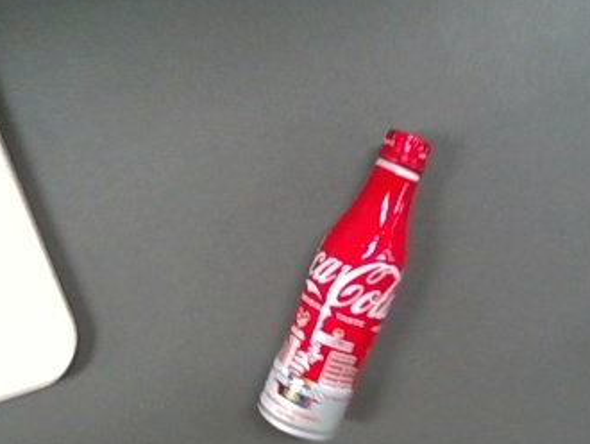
### The bottle at 362,258 — how wide is it in reality? I need it in meters. Answer in JSON.
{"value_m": 0.05}

### Give me a length estimate for the bottle at 362,258. I need it in meters. Answer in JSON.
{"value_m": 0.19}

